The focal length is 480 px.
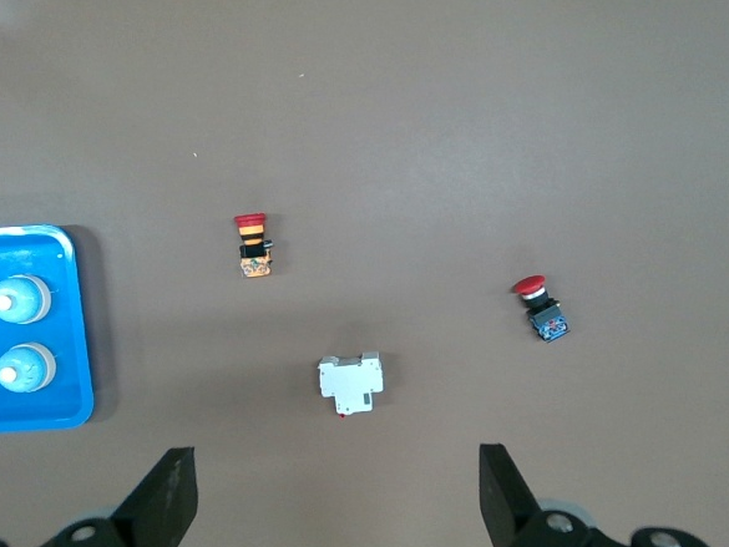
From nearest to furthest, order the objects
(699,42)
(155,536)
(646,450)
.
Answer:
(155,536), (699,42), (646,450)

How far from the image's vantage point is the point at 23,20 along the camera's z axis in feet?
1.982

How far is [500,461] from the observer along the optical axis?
0.131 meters

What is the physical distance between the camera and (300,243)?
61.5 centimetres

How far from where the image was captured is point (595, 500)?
0.629 metres

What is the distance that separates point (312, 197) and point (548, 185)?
0.295 m

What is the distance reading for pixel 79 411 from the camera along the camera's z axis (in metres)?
0.619

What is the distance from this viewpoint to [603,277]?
0.601 metres

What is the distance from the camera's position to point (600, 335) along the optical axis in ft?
1.995

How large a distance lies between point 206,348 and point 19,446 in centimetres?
30.3

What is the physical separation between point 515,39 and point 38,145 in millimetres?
613

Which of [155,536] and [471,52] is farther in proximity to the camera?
[471,52]

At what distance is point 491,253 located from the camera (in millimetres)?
605

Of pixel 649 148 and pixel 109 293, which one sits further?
pixel 109 293

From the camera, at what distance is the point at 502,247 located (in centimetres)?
60.4

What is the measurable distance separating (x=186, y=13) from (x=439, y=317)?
491 millimetres

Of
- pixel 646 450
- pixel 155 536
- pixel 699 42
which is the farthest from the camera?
pixel 646 450

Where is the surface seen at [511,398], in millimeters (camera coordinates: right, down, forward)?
(191, 162, 621)

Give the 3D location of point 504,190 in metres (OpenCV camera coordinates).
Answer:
(0.173, -0.103, 0.597)

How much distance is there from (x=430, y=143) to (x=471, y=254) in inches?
5.78

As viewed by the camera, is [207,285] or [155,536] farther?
[207,285]

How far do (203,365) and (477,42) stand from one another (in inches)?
21.05

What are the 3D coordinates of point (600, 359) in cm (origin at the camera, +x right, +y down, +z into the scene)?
(30.2, 11.1, 61.1)
